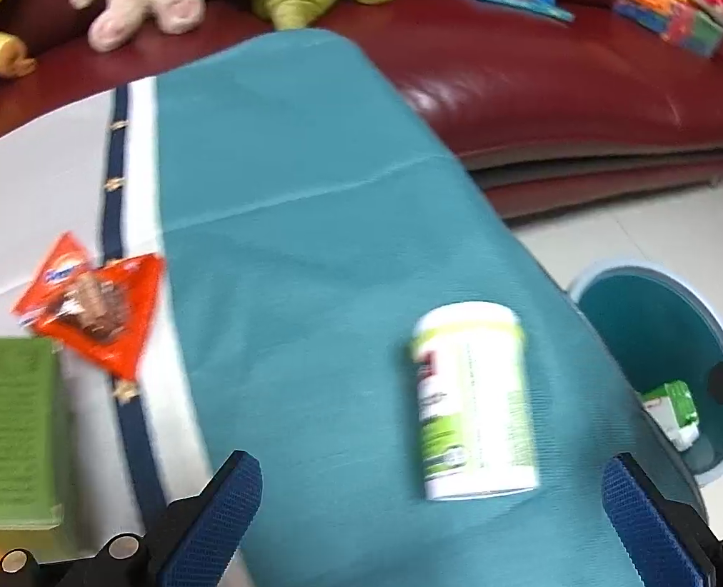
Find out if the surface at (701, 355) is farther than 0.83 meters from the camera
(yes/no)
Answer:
no
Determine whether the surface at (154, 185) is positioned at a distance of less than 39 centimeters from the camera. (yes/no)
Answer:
yes
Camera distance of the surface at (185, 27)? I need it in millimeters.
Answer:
539 millimeters
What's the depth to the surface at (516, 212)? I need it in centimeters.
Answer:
80.9 centimeters
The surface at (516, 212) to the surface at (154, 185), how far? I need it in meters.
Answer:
0.684 meters
